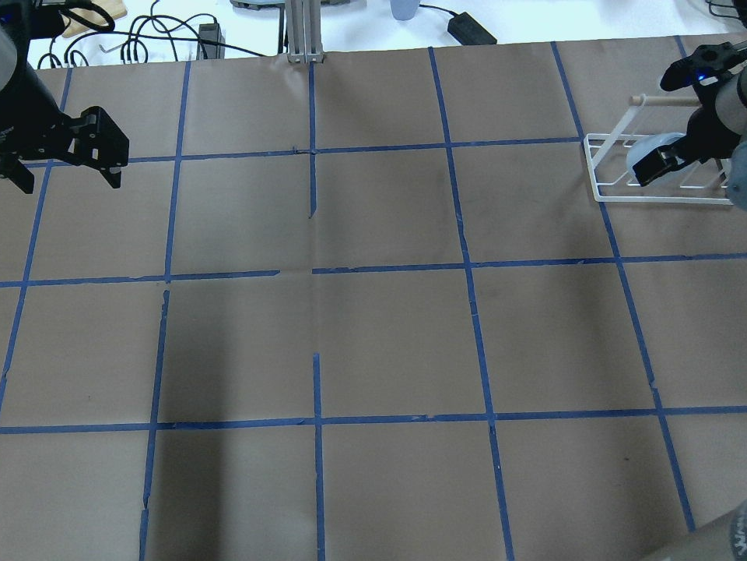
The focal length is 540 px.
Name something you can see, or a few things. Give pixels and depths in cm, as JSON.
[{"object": "aluminium frame post", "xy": [304, 21], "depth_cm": 97.6}, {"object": "black power adapter", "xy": [463, 27], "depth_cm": 116.6}, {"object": "blue cup on desk", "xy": [404, 10], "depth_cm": 119.1}]
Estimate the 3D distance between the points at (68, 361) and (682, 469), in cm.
89.2
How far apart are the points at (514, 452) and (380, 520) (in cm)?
20.9
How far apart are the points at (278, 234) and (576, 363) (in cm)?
50.1
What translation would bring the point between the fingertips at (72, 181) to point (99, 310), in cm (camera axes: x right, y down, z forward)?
-8.9, 15.1, 31.1
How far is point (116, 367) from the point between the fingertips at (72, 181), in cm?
36.3
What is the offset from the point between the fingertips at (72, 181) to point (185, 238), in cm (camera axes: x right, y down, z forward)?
3.9, 3.1, 36.0
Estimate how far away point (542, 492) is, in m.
0.732
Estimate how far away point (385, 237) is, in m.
0.902
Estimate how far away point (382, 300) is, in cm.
86.1
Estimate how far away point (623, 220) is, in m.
0.897
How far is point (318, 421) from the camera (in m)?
0.784
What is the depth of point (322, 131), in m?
0.997
